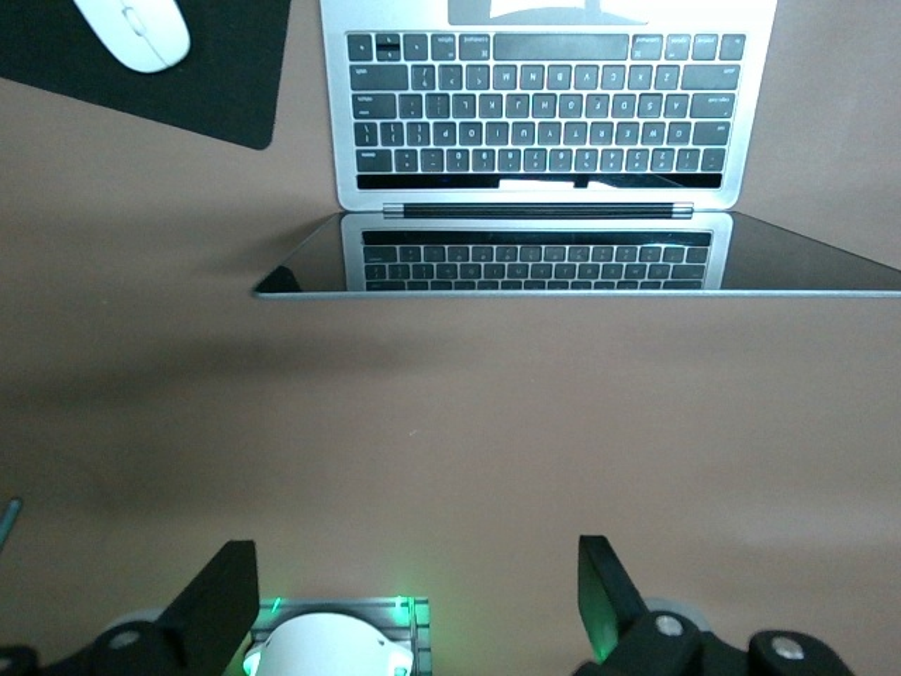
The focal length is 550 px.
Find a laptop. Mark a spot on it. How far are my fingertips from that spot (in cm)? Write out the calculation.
Where the fingertips would meet: at (420, 550), depth ≈ 16.4 cm
Laptop: at (530, 144), depth ≈ 39.3 cm
Ahead = object depth - fingertip depth = 39.3 - 16.4 = 22.9 cm
Right of the fingertips ≈ 6.5 cm
Down from the fingertips ≈ -20.6 cm
Straight-line distance = sqrt(ahead^2 + right^2 + down^2) = sqrt(22.9^2 + 6.5^2 + (-20.6)^2) = 31.5 cm
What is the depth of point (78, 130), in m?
0.39
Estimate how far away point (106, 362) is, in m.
0.47
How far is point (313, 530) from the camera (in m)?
0.55
